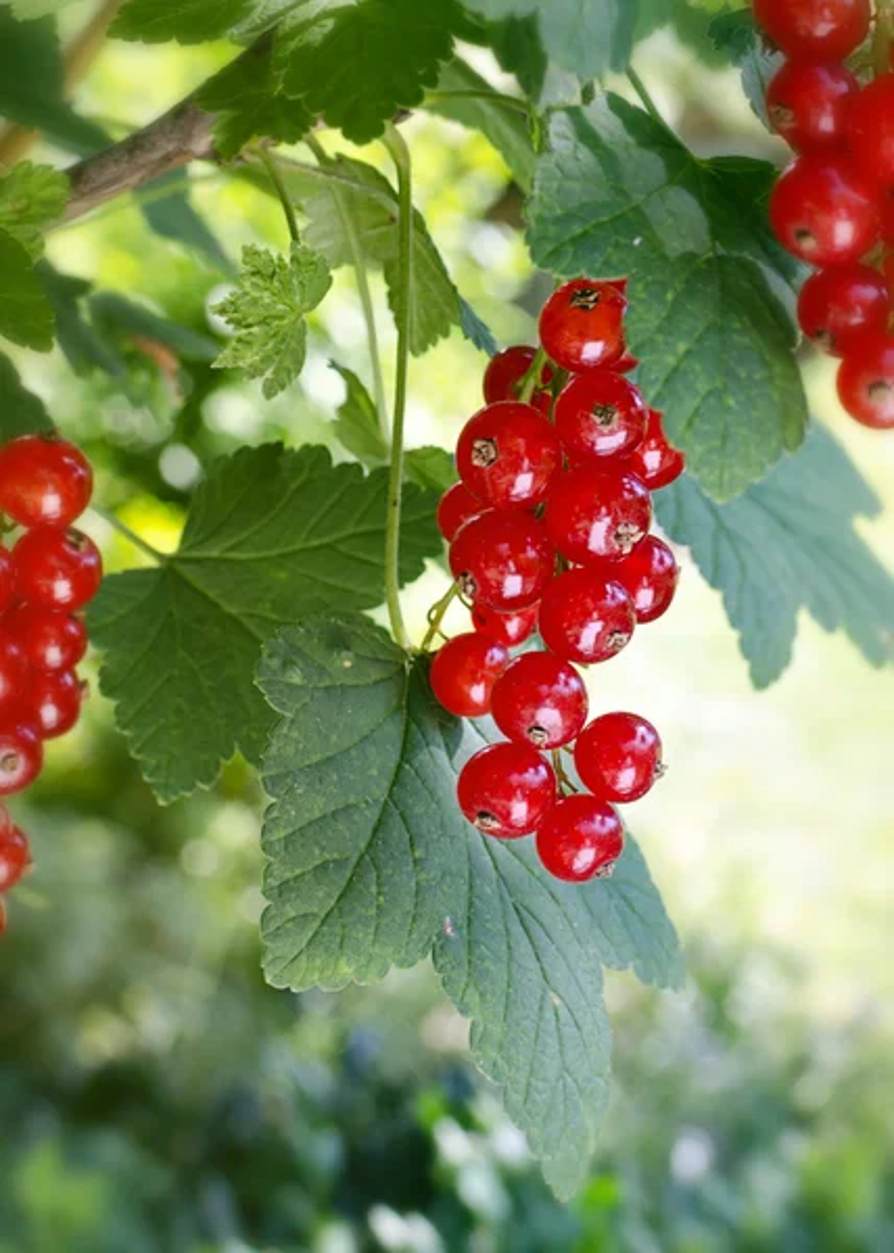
Prompt: Not the length, the width: how wide is the red currant bunch located at (556,579)?
[A] 10 mm
[B] 21 mm
Response: B

Prompt: How much does the red currant bunch located at (556,579) measure along its longest side?
[A] 24 mm
[B] 16 mm
[C] 36 mm
[D] 55 mm
Response: D

Prompt: how long is the thing, the stem located at (402,381)
[A] 53 mm
[B] 130 mm
[C] 83 mm
[D] 205 mm
Response: A

Prompt: What would you say the width of the red currant berry located at (826,211) is? Report lengths in mm.
Response: 10 mm

